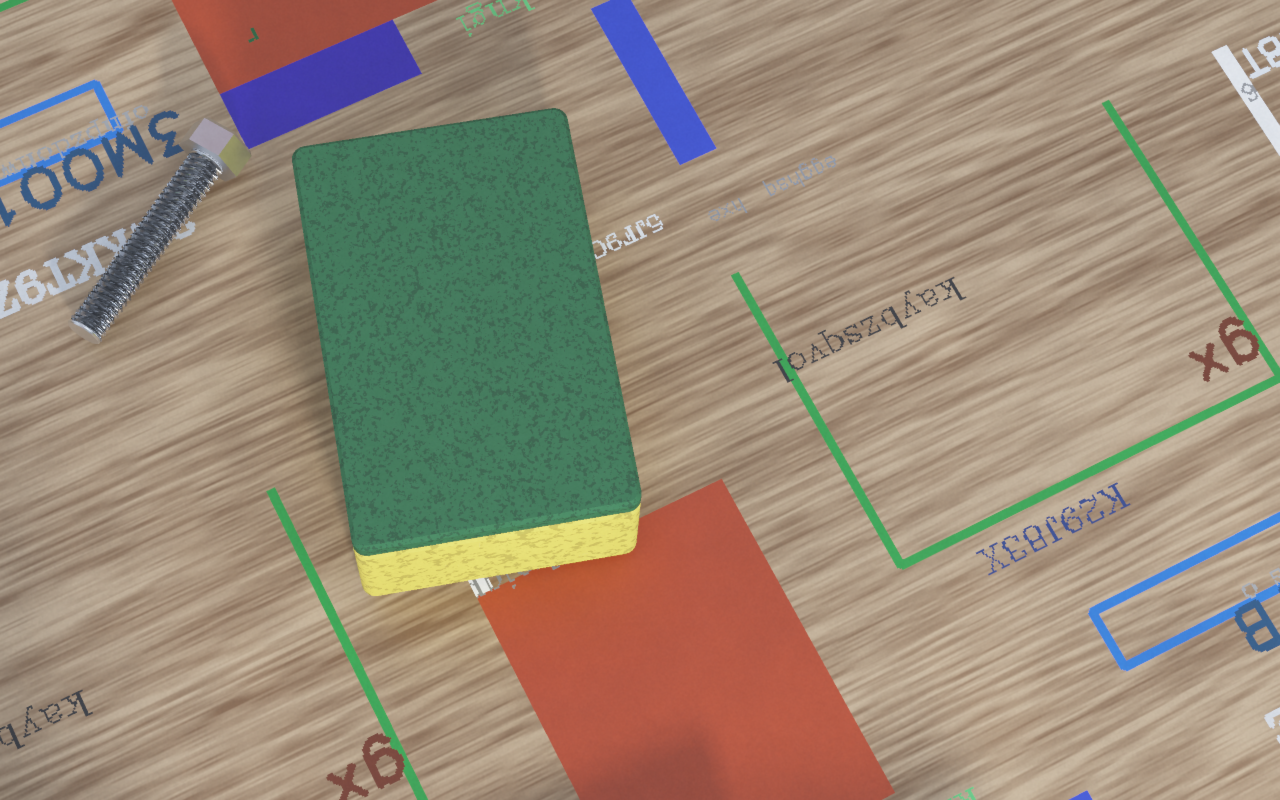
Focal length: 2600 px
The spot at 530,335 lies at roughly 62.4 cm from the camera.
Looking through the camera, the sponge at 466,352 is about 62.2 cm away.
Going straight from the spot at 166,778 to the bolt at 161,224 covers 14.1 cm.
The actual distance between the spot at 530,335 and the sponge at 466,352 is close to 1.6 cm.
